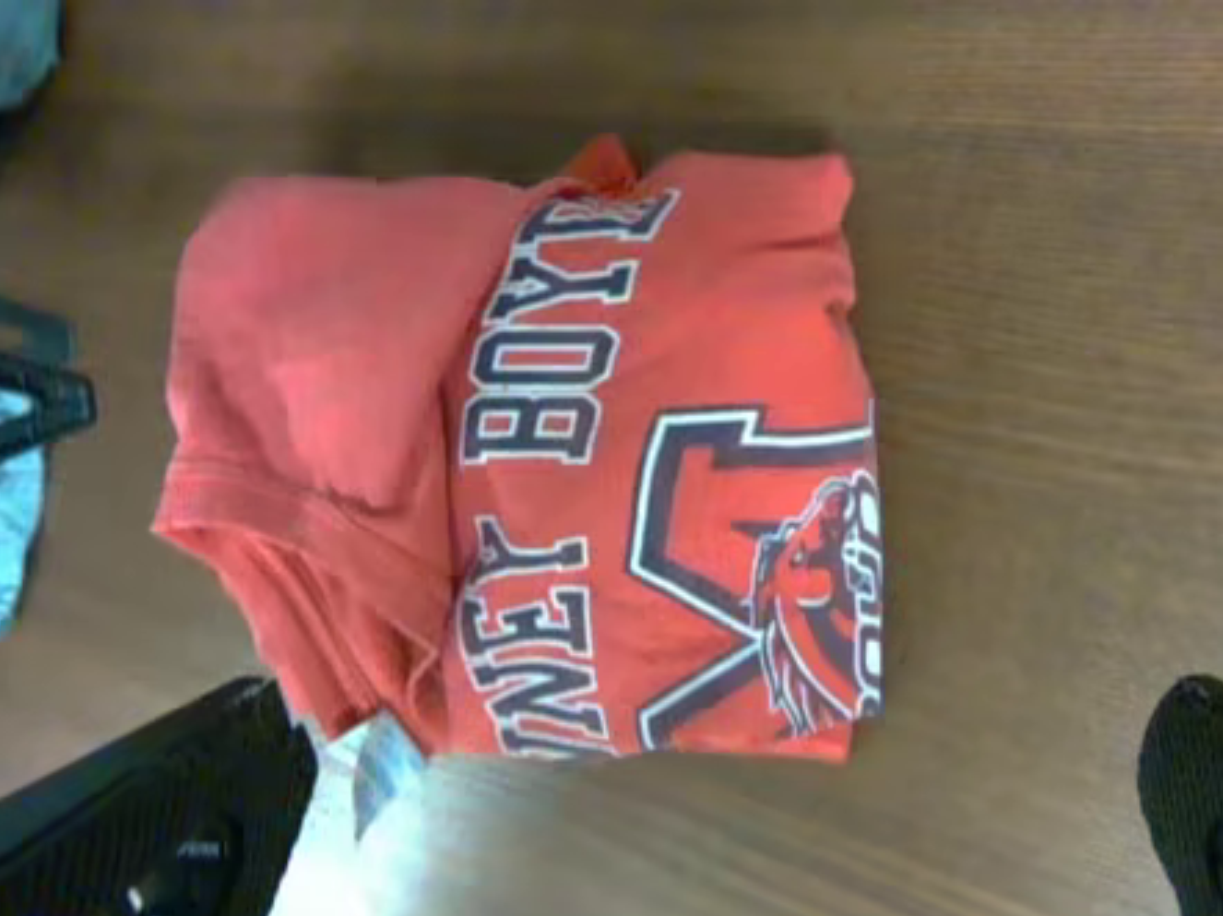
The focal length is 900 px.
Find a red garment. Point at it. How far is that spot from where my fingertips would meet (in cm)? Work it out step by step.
Where the fingertips would meet: pixel (720, 825), depth ≈ 9.5 cm
Red garment: pixel (518, 499), depth ≈ 25.8 cm
Ahead = object depth - fingertip depth = 25.8 - 9.5 = 16.3 cm
Right of the fingertips ≈ -5.8 cm
Down from the fingertips ≈ -3.4 cm
Distance = √(ahead² + right² + down²) = √(16.3² + (-5.8)² + (-3.4)²) = 17.6 cm
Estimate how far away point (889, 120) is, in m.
0.290
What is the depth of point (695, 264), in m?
0.250
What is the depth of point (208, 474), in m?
0.271
